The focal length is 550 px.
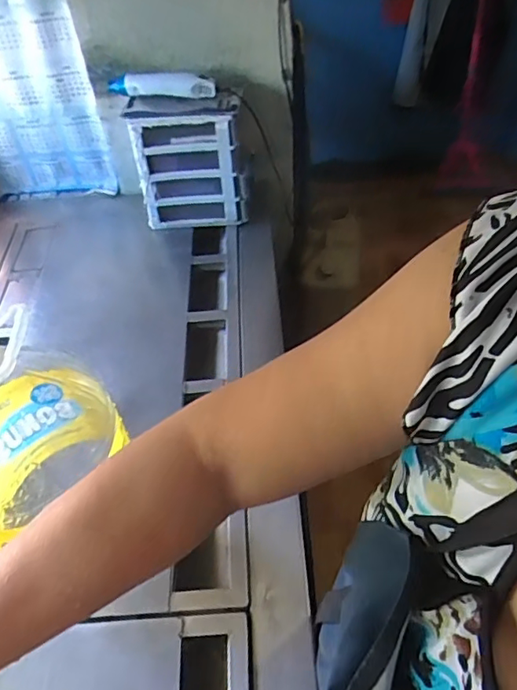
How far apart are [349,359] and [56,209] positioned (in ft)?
4.372

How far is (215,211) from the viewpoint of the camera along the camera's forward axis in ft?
4.274

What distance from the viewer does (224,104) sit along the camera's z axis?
3.830 feet

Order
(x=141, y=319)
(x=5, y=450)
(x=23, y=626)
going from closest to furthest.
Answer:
(x=23, y=626) < (x=5, y=450) < (x=141, y=319)

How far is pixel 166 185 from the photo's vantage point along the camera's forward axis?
1.245 meters

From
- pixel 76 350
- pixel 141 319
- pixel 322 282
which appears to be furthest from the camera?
pixel 322 282

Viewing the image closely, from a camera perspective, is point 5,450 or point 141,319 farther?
point 141,319

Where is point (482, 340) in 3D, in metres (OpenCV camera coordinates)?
(0.097, -0.002, 0.239)

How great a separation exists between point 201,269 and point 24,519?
2.630 feet

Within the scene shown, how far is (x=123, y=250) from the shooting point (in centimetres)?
134.0

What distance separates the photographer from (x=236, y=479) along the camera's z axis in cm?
33.7

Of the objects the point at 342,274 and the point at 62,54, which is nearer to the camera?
the point at 62,54

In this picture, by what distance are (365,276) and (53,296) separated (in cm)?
86.7

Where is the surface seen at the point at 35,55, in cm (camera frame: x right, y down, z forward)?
(-48.0, -62.5, 119.1)

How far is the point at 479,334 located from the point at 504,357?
14 mm

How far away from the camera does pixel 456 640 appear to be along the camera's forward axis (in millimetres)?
247

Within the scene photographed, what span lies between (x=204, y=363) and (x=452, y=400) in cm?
89.1

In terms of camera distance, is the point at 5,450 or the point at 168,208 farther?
the point at 168,208

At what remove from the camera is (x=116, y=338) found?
1.156 metres

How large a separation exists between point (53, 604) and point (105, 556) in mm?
39

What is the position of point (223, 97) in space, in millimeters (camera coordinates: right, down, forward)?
(-74, -522, 1166)

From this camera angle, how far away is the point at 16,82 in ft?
4.052

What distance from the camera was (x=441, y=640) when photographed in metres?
0.258
